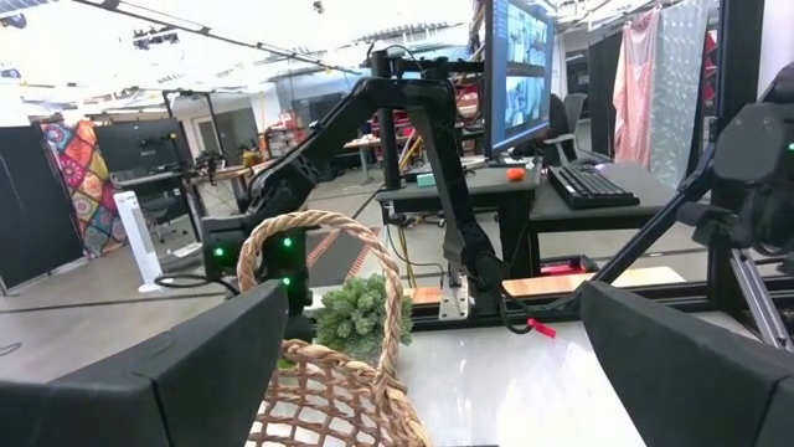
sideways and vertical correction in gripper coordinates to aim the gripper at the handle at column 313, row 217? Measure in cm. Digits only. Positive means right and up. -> (-7.4, -3.7)
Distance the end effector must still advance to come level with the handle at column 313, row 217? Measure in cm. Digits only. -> 17.8
